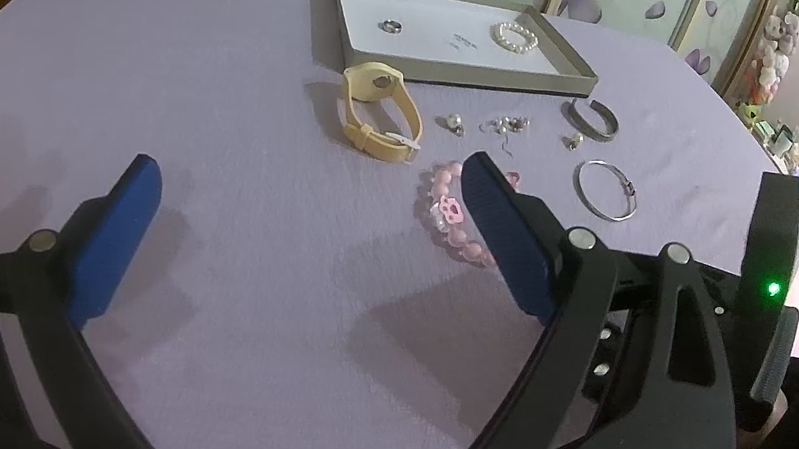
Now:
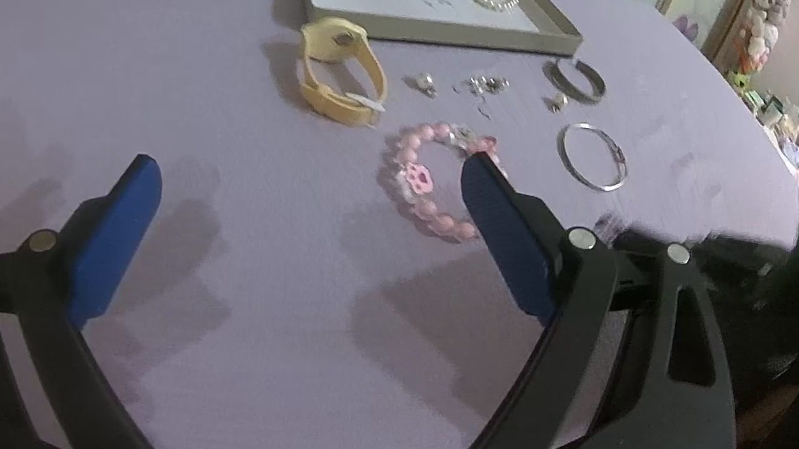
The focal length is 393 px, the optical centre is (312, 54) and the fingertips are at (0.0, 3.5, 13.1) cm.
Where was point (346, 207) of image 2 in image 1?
[380, 234]
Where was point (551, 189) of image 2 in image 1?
[563, 211]
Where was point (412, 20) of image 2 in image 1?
[441, 63]
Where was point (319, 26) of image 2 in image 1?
[360, 69]
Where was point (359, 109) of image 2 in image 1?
[398, 147]
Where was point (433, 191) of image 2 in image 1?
[463, 220]
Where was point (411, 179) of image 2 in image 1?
[444, 210]
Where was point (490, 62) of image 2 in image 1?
[513, 103]
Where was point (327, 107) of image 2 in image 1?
[369, 145]
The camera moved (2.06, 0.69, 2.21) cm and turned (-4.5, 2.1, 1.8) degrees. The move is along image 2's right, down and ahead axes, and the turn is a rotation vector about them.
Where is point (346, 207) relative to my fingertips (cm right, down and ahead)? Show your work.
Match in image 1: (380, 234)
Lens distortion: too large to triangulate
Depth ≈ 20.1 cm
Right of the camera ≈ 1.8 cm
Down from the camera ≈ 8.3 cm
Offset = (right, down, depth) − fingertips = (1.8, 8.3, 20.1) − (0.0, 3.5, 13.1) = (1.8, 4.8, 7.0) cm
Would closing now pinch that exact spot? no
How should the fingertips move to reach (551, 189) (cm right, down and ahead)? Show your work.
Match in image 1: (563, 211)
Lens distortion: too large to triangulate
Depth ≈ 22.1 cm
Right of the camera ≈ 16.3 cm
Down from the camera ≈ 9.2 cm
Offset = (right, down, depth) − fingertips = (16.3, 9.2, 22.1) − (0.0, 3.5, 13.1) = (16.3, 5.7, 9.0) cm
Would closing now pinch that exact spot? no
